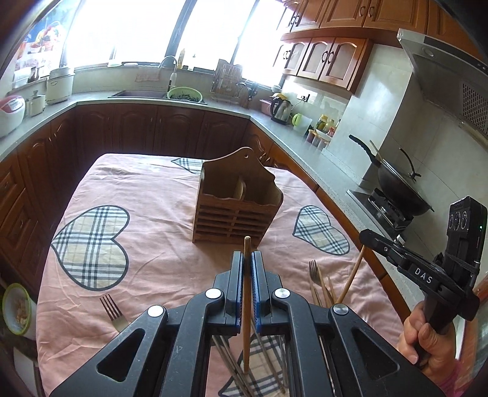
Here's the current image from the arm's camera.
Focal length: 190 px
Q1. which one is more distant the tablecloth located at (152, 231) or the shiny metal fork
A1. the tablecloth

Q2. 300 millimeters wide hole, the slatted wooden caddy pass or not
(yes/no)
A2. yes

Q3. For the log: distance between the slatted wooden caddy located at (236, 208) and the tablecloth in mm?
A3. 176 millimeters

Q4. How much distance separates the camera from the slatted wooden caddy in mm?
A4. 321 millimeters

